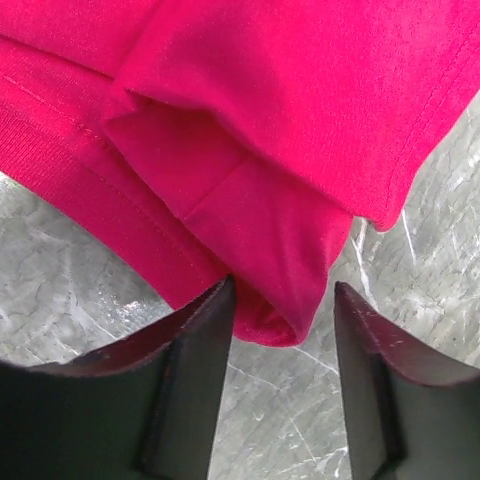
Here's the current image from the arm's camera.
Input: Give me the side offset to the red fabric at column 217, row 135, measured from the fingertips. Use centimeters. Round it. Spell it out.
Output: left two centimetres
